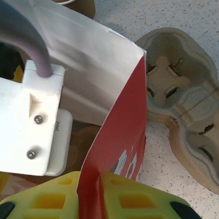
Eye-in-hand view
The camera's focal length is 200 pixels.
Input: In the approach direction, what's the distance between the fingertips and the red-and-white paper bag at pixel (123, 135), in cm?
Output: about 2.0 cm
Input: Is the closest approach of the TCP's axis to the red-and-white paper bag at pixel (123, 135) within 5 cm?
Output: yes
